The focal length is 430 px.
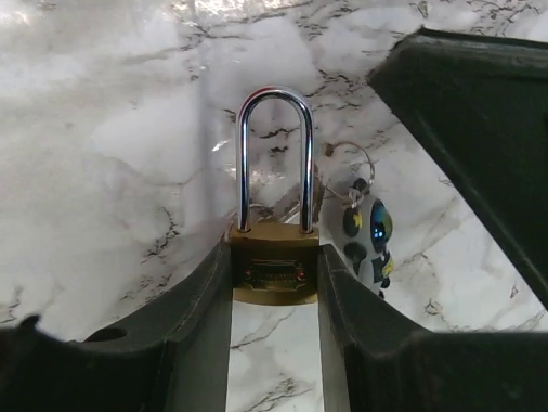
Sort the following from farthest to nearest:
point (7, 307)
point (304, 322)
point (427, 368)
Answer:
point (7, 307)
point (304, 322)
point (427, 368)

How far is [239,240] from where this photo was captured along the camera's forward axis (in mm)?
138

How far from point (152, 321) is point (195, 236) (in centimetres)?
8.0

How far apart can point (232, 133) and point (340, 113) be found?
4.6 centimetres

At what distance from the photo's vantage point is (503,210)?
9.3cm

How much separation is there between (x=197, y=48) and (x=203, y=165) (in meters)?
0.039

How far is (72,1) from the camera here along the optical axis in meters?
0.122

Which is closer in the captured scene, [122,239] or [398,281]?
[122,239]

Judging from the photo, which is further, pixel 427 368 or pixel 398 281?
pixel 398 281

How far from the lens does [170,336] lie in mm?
73

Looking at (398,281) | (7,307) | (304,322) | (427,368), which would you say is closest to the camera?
(427,368)

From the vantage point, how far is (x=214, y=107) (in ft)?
0.484

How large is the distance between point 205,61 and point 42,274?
0.088 metres

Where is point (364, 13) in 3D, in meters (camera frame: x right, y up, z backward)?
(0.035, 0.074, -0.159)

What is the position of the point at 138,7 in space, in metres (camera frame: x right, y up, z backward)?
(-0.041, 0.060, -0.129)

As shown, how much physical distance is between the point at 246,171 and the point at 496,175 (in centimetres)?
7.5

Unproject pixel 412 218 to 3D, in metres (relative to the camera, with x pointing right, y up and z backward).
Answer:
(0.067, -0.006, -0.202)

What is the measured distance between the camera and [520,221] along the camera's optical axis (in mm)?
92

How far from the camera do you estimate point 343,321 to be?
0.081m

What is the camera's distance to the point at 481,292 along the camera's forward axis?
242 millimetres

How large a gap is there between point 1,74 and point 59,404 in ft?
0.391

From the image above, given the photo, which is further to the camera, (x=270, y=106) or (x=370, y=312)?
(x=270, y=106)

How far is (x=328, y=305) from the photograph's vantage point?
0.094 meters
